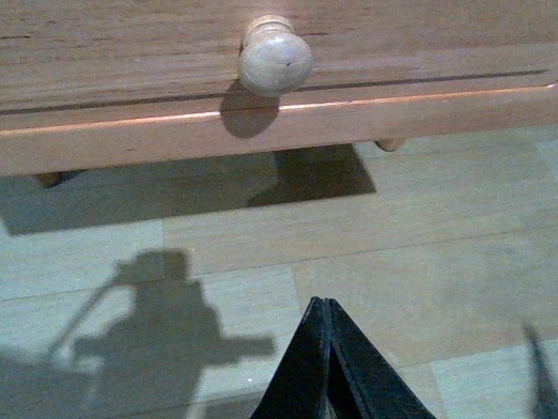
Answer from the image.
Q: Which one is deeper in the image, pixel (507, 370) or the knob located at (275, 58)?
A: Pixel (507, 370).
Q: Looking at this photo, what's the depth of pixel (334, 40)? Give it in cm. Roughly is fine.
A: 17 cm.
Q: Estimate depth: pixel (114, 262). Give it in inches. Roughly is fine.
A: 19 in.
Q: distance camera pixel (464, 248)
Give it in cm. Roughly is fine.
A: 52 cm.
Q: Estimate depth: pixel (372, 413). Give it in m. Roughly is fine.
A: 0.07 m.
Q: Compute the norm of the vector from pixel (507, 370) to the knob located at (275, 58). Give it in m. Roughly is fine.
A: 0.45 m.
